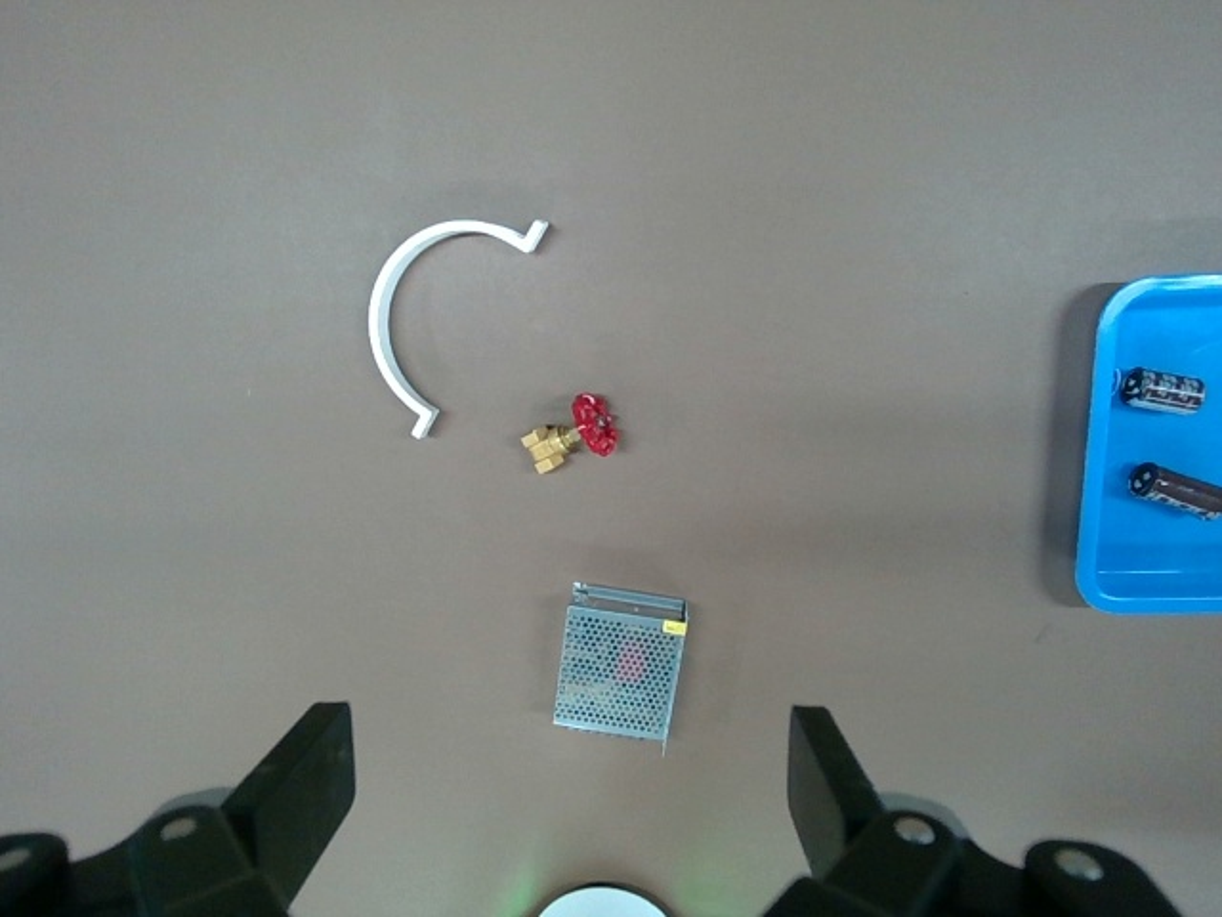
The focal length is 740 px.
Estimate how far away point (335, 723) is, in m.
0.141
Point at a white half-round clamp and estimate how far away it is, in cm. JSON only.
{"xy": [396, 266], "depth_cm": 58.0}
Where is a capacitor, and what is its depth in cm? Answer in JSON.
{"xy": [1152, 482], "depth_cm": 57.2}
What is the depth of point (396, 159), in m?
0.580
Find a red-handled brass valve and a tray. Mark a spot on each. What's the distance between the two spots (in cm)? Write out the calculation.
Red-handled brass valve: pixel (548, 444), depth ≈ 59.6 cm
Tray: pixel (1148, 554), depth ≈ 60.8 cm
Offset in the image plane ≈ 50.3 cm
Depth offset = 60.8 - 59.6 = 1.2 cm
Straight-line distance = √(offset in the image plane² + depth offset²) = √(50.3² + 1.2²) = 50.3 cm
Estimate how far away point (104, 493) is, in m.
0.649
